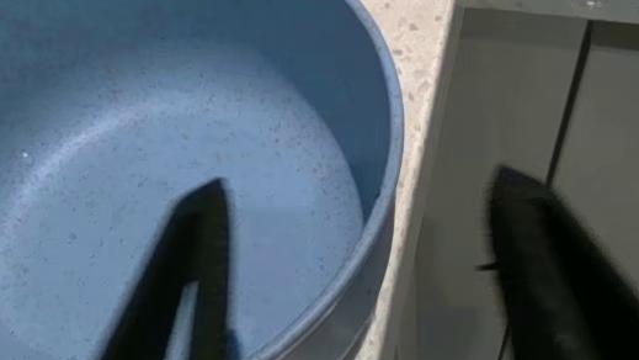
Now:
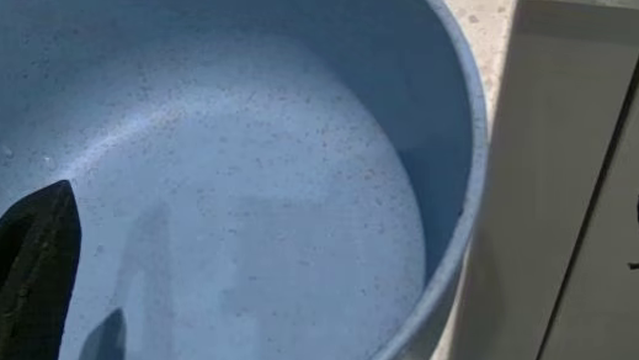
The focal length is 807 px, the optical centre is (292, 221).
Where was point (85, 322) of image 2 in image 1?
[60, 301]
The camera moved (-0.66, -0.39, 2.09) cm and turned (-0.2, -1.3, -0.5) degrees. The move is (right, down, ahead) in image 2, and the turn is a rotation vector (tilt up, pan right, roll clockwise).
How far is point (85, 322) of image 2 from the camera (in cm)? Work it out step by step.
In image 1: (60, 301)
Lens distortion: small
With the camera's turn undone = (60, 301) rotated by (0.2, 1.3, 0.5) degrees = (79, 296)
Disparity in y = 296 - 322 = -26 px
Pixels from centre = 296 - 221 = 75 px
Depth = (focal length * move down - pixels from centre * move ahead) / disparity = (807 * (-0.39) - 75 * 2.09) / (-26) = (-314.73 - 156.75) / (-26) = -471.48 / (-26) = 18.1 cm
